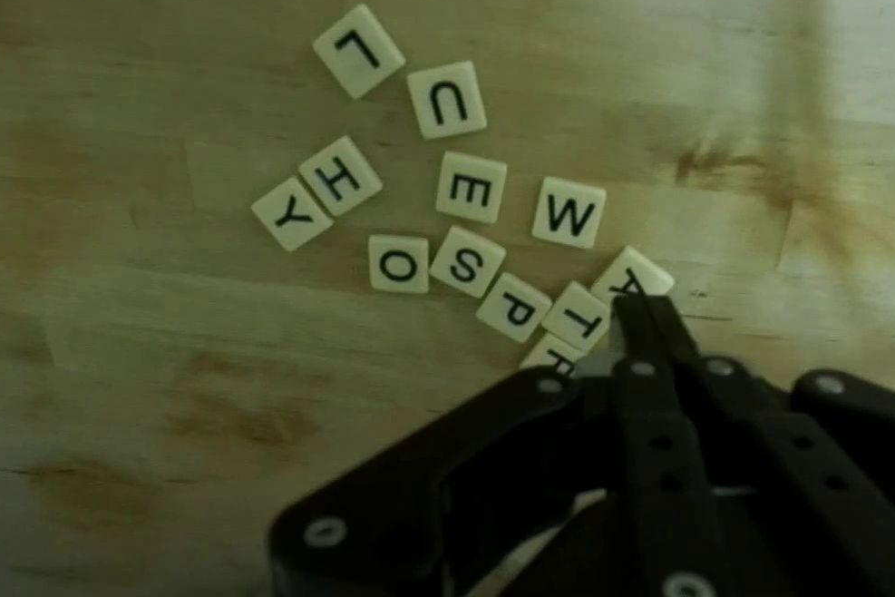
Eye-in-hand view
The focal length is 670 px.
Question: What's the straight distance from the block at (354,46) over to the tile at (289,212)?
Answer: Around 55 mm.

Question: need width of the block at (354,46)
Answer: Around 19 mm.

